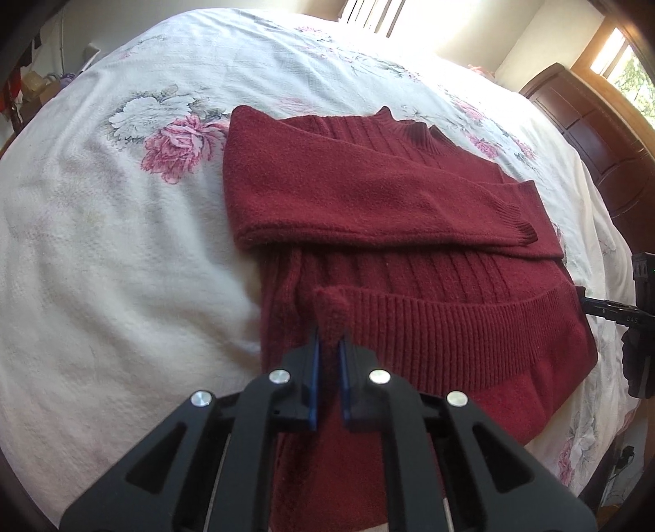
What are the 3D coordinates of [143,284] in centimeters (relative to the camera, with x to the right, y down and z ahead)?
(-12.1, 0.9, 13.1)

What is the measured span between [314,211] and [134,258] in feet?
0.45

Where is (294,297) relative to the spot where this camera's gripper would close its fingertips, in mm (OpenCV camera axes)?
(-20, -19, 15)

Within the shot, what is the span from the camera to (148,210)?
0.16 m

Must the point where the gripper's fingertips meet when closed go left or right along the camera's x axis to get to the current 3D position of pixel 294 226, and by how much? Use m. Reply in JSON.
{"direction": "left", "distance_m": 0.022}

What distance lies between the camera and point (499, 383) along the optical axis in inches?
6.14

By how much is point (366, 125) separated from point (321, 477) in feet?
1.22

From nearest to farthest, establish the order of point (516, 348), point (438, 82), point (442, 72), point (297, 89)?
point (516, 348)
point (297, 89)
point (438, 82)
point (442, 72)

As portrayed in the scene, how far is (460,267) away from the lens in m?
0.20

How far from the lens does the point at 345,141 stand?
250mm

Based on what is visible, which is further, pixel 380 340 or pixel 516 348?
pixel 516 348

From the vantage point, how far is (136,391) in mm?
101

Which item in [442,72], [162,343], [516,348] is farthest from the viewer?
[442,72]

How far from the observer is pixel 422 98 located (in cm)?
48.1

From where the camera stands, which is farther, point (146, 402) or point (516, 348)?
point (516, 348)

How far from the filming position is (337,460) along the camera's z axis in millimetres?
105

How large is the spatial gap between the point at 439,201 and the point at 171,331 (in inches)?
9.98

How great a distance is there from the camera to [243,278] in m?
0.16

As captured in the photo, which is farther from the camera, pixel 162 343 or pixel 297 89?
pixel 297 89

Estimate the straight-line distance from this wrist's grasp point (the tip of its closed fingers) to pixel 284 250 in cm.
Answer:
6.3

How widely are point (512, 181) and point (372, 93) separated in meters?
0.33

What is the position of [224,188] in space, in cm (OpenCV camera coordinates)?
(-8.1, -6.3, 17.5)

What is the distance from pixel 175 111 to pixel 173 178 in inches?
5.80

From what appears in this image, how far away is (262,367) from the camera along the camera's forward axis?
13.0 cm

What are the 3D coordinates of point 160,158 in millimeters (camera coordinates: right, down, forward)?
(-164, -108, 186)

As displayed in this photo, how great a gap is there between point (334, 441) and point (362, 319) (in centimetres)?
7.5

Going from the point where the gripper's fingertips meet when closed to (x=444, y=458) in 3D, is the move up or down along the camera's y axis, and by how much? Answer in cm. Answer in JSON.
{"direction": "down", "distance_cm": 2.0}
